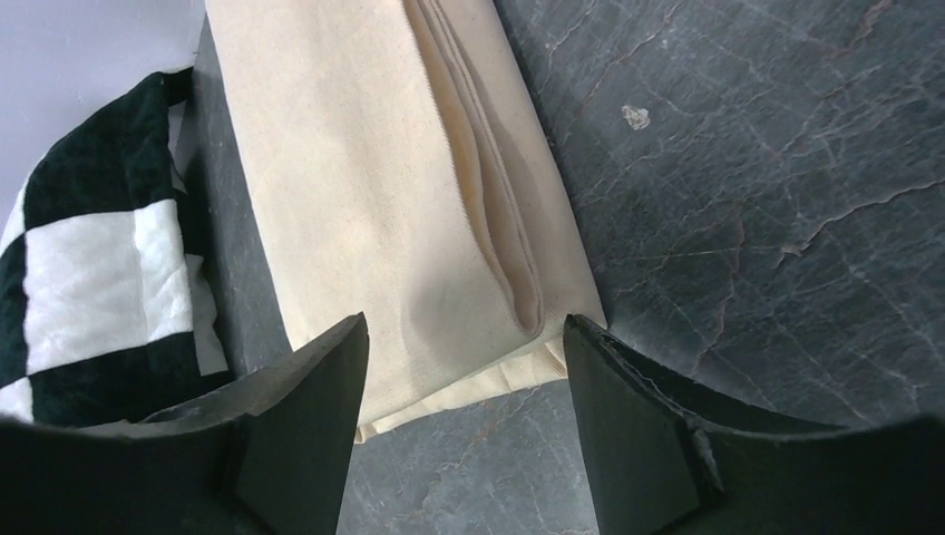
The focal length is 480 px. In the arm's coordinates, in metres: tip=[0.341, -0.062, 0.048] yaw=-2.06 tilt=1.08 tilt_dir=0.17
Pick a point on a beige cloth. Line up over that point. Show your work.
Beige cloth: pixel (418, 231)
Spot straight below the gripper: (473, 321)
Error right in the picture ≈ -0.027 m
Error up in the picture ≈ 0.027 m
Picture right, in the arm's axes = (cos(yaw), sin(yaw)) = (cos(-2.06), sin(-2.06)) = (-0.470, -0.883)
Picture up, in the arm's axes = (-sin(yaw), cos(yaw)) = (0.883, -0.470)
Move = error right × picture right + error up × picture up = -0.027 × (-0.470, -0.883) + 0.027 × (0.883, -0.470) = (0.037, 0.011) m
New position = tip + move = (0.341, -0.062) + (0.037, 0.011) = (0.378, -0.051) m
Length of the move = √(0.037² + 0.011²) = 0.039 m
Lined up before the move (within 0.02 m)? 0.039 ≥ 0.02, so no
